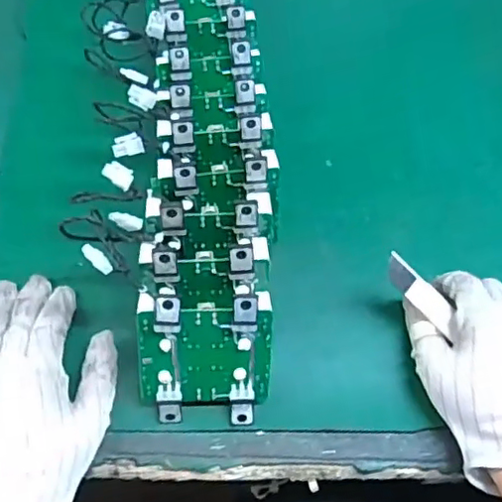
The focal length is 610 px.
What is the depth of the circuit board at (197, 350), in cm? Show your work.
Edges: (138, 358), (270, 358)
Real size ≈ 8.5 cm
Size in the image = 270 - 138 = 132 px
Depth = focal length * real size / size in the image = 610 * 8.5 / 132 = 39.3 cm
